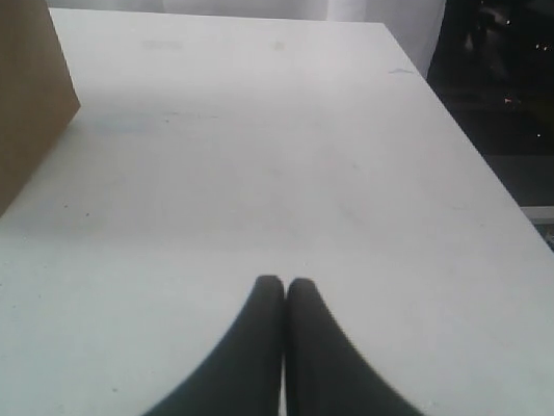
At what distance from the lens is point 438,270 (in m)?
0.35

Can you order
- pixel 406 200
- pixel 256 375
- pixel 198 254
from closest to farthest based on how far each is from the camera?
1. pixel 256 375
2. pixel 198 254
3. pixel 406 200

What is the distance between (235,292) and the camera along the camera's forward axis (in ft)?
1.07

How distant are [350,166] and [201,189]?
0.427 ft

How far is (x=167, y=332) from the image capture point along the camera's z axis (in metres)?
0.30

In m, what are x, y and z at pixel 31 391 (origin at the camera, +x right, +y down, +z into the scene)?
(-0.123, 0.092, 0.268)

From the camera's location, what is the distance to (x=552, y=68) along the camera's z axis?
7.299 feet

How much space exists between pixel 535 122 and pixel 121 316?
74.30 inches

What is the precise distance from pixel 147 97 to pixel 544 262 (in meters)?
0.38

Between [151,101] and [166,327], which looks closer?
[166,327]

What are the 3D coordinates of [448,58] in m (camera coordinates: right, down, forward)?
(0.752, -0.655, 2.214)

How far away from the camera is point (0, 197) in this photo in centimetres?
35.2

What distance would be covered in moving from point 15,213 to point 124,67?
9.60 inches

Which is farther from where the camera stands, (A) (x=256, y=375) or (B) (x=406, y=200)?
(B) (x=406, y=200)

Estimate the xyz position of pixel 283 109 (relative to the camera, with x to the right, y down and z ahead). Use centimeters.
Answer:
(0.6, -9.8, 50.7)

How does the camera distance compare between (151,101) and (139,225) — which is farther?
(151,101)

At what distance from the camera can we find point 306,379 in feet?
0.26

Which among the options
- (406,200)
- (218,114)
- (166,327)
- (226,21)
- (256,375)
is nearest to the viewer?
(256,375)

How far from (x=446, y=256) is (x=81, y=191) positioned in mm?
271

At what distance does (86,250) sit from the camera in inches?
13.56

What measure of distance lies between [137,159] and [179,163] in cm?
3.4

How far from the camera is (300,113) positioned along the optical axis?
1.648 ft

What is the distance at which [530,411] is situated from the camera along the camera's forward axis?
27.6cm
